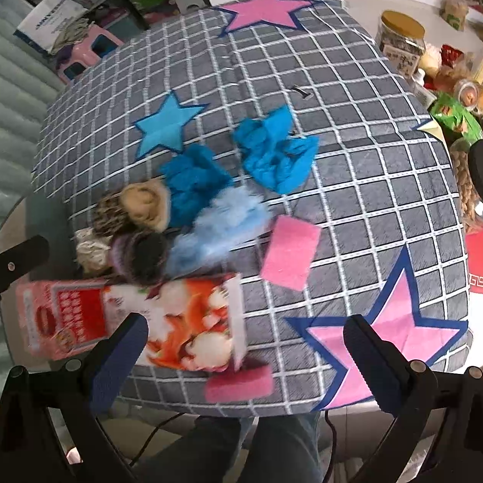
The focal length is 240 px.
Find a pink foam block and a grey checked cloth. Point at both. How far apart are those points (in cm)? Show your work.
Pink foam block: at (294, 242), depth ≈ 22.6 cm
Grey checked cloth: at (379, 190), depth ≈ 23.3 cm
Gap across the image ≈ 12.2 cm
Depth gap = 23.3 - 22.6 = 0.7 cm
Total distance = √(gap across the image² + depth gap²) = √(12.2² + 0.7²) = 12.2 cm
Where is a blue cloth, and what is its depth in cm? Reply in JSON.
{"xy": [279, 162], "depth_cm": 22.0}
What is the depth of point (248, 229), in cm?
22.3
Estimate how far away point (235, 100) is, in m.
0.28
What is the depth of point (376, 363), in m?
0.07
